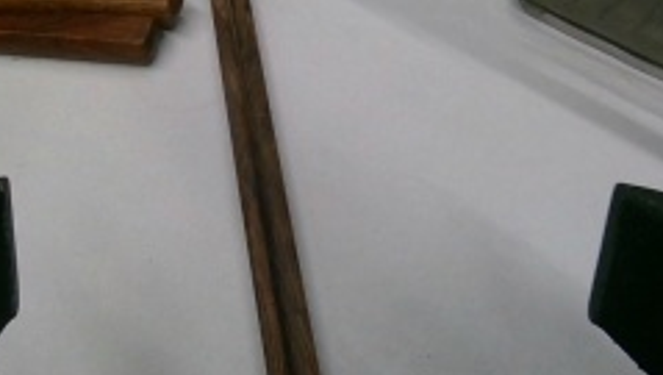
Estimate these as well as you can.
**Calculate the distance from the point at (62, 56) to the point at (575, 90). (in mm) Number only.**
165

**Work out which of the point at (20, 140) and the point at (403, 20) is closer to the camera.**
point at (20, 140)

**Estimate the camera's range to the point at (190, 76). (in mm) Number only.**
189

